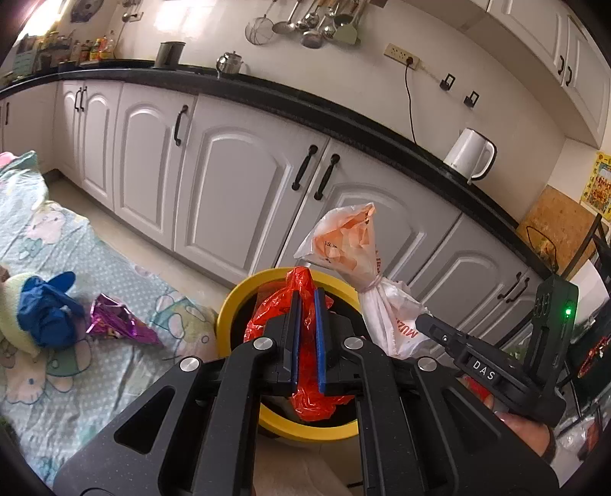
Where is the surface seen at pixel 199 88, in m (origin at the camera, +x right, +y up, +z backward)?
(-0.289, 0.423, -0.493)

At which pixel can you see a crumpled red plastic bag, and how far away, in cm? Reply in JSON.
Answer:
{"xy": [306, 378], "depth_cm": 10.3}

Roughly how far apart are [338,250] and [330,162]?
394 millimetres

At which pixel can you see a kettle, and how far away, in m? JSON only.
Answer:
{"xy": [470, 153], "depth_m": 0.740}

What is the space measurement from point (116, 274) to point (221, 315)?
0.445 feet

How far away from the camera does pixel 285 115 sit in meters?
0.50

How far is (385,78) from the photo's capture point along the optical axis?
0.82 metres

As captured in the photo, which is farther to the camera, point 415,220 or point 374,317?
point 415,220

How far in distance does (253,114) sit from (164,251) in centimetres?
72.2

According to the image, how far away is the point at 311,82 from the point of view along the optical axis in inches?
35.84

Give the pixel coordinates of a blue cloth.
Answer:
(46, 309)

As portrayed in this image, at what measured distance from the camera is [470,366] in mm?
124

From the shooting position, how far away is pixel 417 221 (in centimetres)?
56.9

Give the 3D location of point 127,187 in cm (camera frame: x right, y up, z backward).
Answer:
(-71.8, 22.3, -73.3)

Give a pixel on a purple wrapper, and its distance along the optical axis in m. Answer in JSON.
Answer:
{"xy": [118, 321], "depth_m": 0.135}

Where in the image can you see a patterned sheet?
[57, 382]

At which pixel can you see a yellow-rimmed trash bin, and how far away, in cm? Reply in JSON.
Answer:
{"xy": [233, 305], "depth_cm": 29.0}

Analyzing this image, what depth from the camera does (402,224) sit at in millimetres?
582

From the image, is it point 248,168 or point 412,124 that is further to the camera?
point 412,124

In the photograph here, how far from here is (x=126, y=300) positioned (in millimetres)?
177

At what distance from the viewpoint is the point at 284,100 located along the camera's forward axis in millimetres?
478

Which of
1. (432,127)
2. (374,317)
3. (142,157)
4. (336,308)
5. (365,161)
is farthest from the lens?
(432,127)

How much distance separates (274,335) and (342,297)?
0.33 metres
